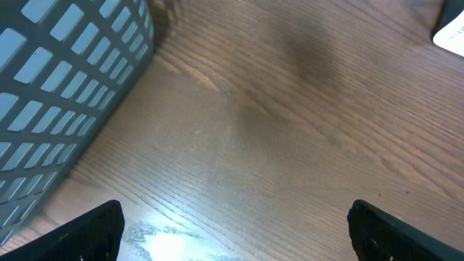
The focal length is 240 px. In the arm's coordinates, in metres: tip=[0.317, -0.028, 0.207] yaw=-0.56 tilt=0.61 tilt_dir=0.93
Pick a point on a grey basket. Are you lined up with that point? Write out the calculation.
Grey basket: at (76, 43)
Where the gripper would land if it went straight down: (223, 182)
Error right in the picture ≈ -0.115 m
Error up in the picture ≈ 0.111 m
Picture right, in the arm's axes = (cos(yaw), sin(yaw)) = (cos(-0.56), sin(-0.56)) = (0.847, -0.531)
Picture up, in the arm's axes = (-sin(yaw), cos(yaw)) = (0.531, 0.847)
Move = error right × picture right + error up × picture up = -0.115 × (0.847, -0.531) + 0.111 × (0.531, 0.847) = (-0.038, 0.155) m
Goal = tip + move = (0.317, -0.028) + (-0.038, 0.155) = (0.279, 0.127) m
Distance to move = √((-0.038)² + 0.155²) = 0.160 m
Lined up (within 0.02 m)? 0.160 ≥ 0.02, so no
